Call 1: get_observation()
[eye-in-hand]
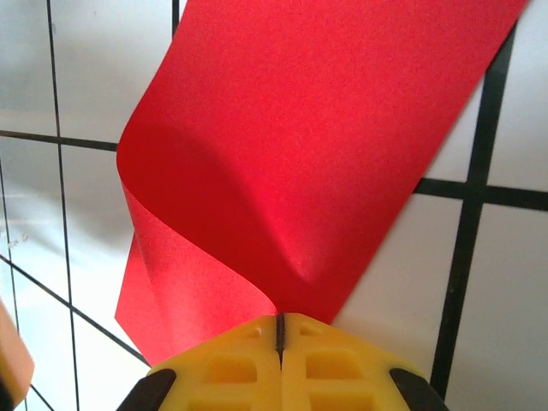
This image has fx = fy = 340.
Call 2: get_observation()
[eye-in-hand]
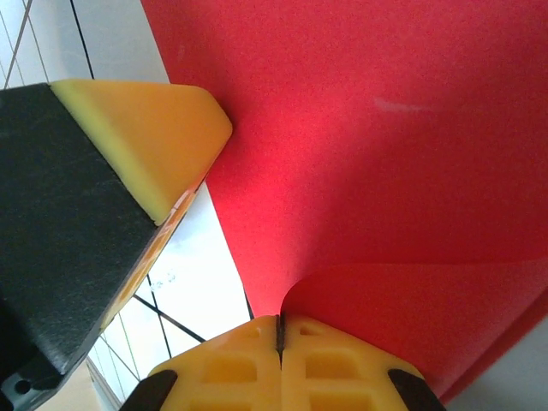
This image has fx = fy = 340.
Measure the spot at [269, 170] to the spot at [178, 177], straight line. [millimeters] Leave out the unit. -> 26
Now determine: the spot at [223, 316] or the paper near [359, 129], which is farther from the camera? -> spot at [223, 316]
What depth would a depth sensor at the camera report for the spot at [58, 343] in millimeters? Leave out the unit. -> 66
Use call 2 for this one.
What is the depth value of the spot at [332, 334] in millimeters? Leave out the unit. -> 77
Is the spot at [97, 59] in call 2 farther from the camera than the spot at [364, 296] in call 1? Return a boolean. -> true
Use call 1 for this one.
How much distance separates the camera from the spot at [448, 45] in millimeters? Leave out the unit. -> 71
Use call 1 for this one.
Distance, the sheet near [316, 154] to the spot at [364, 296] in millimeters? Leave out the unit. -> 40
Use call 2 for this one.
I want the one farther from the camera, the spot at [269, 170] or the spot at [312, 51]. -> spot at [269, 170]
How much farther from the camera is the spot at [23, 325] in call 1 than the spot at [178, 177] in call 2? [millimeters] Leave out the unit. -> 191
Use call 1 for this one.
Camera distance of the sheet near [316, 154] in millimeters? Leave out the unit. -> 90
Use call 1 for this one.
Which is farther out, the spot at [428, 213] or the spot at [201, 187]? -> spot at [201, 187]
